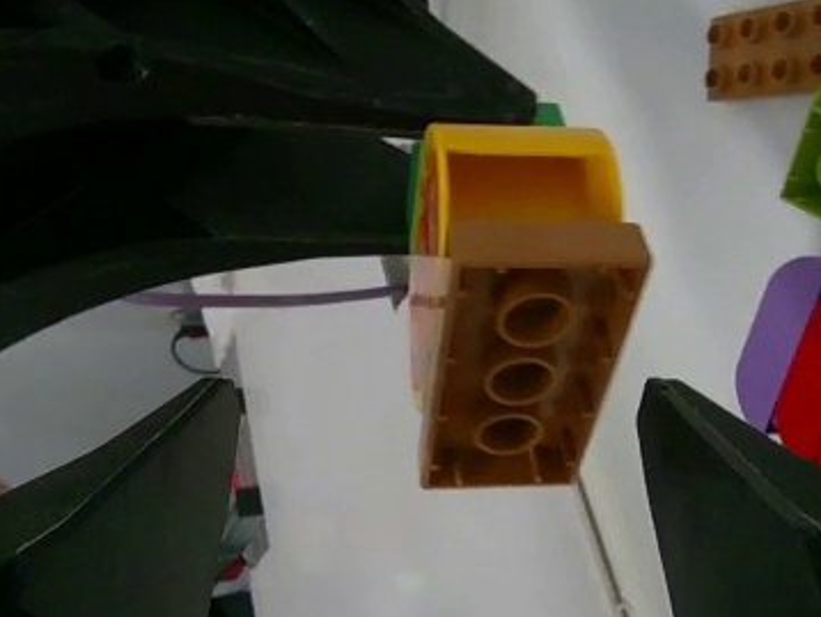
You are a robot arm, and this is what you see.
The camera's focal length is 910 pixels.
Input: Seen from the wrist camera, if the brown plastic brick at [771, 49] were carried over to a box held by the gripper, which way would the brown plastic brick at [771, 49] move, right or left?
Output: left
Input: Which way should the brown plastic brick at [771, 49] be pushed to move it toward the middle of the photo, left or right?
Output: left
